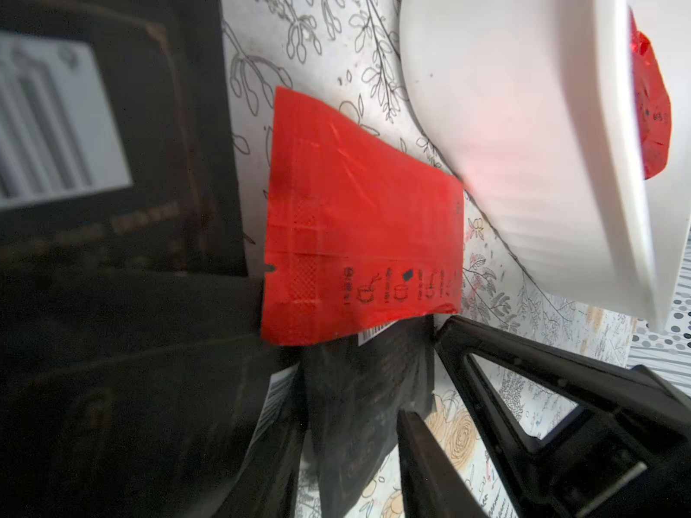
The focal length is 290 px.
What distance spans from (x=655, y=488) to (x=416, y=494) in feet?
0.242

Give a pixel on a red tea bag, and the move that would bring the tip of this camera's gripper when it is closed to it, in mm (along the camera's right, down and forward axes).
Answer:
(365,232), offset (6, -58, -13)

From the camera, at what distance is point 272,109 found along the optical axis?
8.3 centimetres

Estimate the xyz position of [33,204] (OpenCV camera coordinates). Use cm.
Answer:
(-5.1, -0.8, 4.7)

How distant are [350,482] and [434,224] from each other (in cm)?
9.4

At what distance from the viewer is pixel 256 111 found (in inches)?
3.16

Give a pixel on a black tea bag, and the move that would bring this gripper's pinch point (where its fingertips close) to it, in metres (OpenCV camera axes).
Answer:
(369, 382), offset (0.009, -0.011, 0.007)

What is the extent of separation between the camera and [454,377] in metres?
0.131

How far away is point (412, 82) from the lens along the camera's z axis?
0.339 feet

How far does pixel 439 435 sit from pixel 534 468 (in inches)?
1.94

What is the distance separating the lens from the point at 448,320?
13.4 centimetres

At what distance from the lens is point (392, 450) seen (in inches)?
4.86

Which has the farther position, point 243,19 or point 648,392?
point 648,392

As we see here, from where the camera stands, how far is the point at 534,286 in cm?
21.4

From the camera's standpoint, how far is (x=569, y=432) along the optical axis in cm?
11.3

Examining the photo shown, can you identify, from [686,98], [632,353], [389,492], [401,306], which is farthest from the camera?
[632,353]

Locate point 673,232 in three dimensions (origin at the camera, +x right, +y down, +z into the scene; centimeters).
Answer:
(22.2, -1.7, 19.8)

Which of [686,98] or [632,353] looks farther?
[632,353]

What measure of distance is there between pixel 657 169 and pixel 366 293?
0.200 meters
